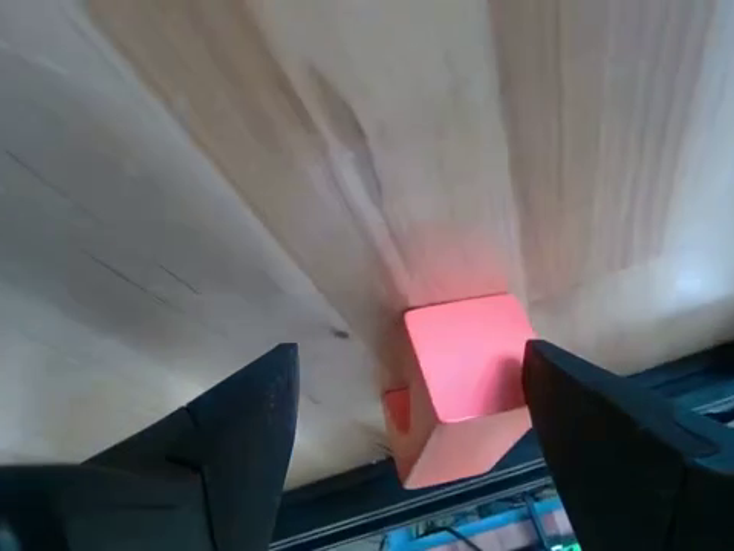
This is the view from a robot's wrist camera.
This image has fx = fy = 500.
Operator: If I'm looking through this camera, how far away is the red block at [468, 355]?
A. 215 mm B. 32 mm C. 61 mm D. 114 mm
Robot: D
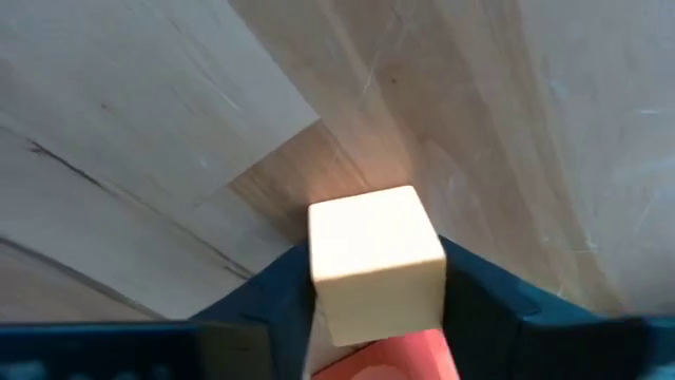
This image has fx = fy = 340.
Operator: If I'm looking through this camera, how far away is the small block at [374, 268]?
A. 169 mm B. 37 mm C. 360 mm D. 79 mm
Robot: D
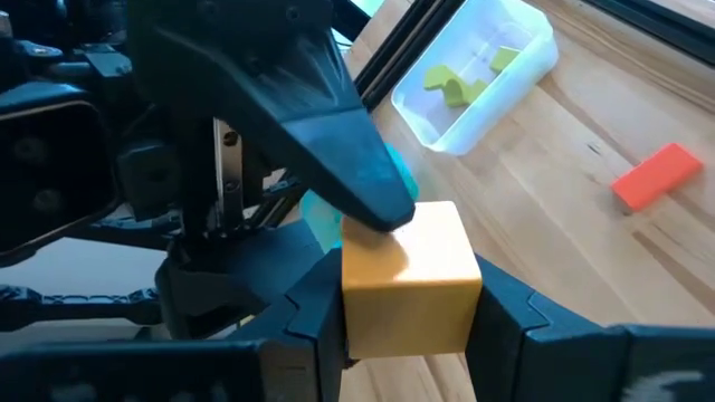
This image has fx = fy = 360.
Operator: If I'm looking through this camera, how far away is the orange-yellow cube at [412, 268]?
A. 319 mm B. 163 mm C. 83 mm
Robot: C
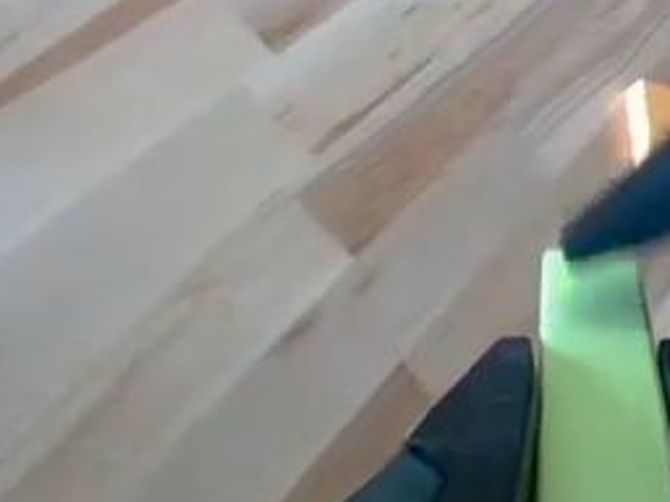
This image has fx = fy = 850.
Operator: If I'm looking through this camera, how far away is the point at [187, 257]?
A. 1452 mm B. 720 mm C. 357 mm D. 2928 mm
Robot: C
